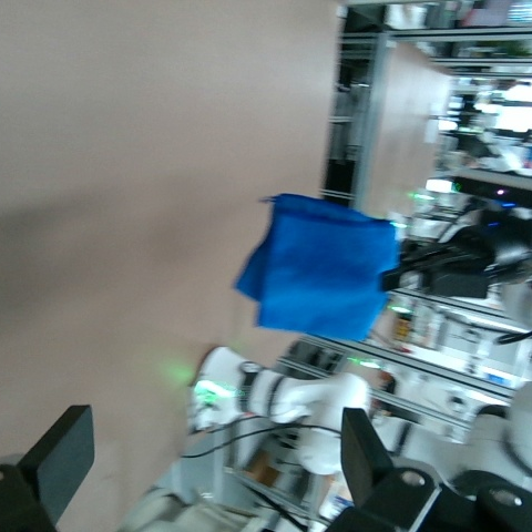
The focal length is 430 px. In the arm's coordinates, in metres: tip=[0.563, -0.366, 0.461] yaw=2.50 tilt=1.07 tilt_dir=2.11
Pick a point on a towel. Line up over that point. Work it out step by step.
Towel: pixel (320, 267)
Spot straight below the gripper: left of the picture
Offset right in the picture ≈ 0.311 m
Offset up in the picture ≈ -0.069 m
Picture right, in the arm's axes = (cos(yaw), sin(yaw)) = (cos(2.50), sin(2.50)) = (-0.801, 0.598)
Picture up, in the arm's axes = (-sin(yaw), cos(yaw)) = (-0.598, -0.801)
Move = offset right × picture right + offset up × picture up = 0.311 × (-0.801, 0.598) + (-0.069) × (-0.598, -0.801) = (-0.208, 0.241) m
Target = tip + move = (0.563, -0.366) + (-0.208, 0.241) = (0.355, -0.125) m
Length of the move = √((-0.208)² + 0.241²) = 0.318 m
Lined up before moving (within 0.02 m)? 0.318 ≥ 0.02, so no
